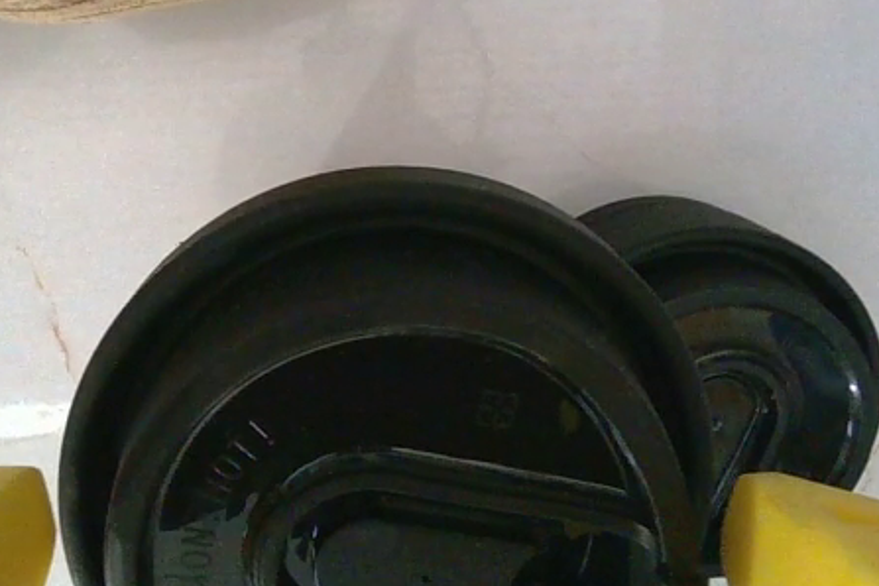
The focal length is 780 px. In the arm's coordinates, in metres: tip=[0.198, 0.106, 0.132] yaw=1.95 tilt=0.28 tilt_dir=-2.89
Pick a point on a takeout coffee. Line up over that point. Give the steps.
Takeout coffee: pixel (382, 449)
Where the gripper would land: (388, 508)
Error right in the image ≈ -0.001 m
Error up in the image ≈ 0.010 m
Image right, in the arm's axes = (cos(yaw), sin(yaw)) = (cos(1.95), sin(1.95)) = (-0.370, 0.929)
Image up, in the arm's axes = (-sin(yaw), cos(yaw)) = (-0.929, -0.370)
Move = error right × image right + error up × image up = -0.001 × (-0.370, 0.929) + 0.010 × (-0.929, -0.370) = (-0.009, -0.005) m
Goal = tip + move = (0.198, 0.106) + (-0.009, -0.005) = (0.189, 0.101) m
Distance to move = √((-0.009)² + (-0.005)²) = 0.010 m
Lined up to begin with (within 0.02 m)? 0.010 < 0.02, so yes
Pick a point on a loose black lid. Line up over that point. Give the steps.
Loose black lid: pixel (765, 341)
Where the gripper would land: (388, 508)
Error right in the image ≈ 0.087 m
Error up in the image ≈ -0.004 m
Image right, in the arm's axes = (cos(yaw), sin(yaw)) = (cos(1.95), sin(1.95)) = (-0.370, 0.929)
Image up, in the arm's axes = (-sin(yaw), cos(yaw)) = (-0.929, -0.370)
Move = error right × image right + error up × image up = 0.087 × (-0.370, 0.929) + (-0.004) × (-0.929, -0.370) = (-0.028, 0.082) m
Goal = tip + move = (0.198, 0.106) + (-0.028, 0.082) = (0.170, 0.188) m
Distance to move = √((-0.028)² + 0.082²) = 0.087 m
Lined up to begin with (within 0.02 m)? 0.087 ≥ 0.02, so no
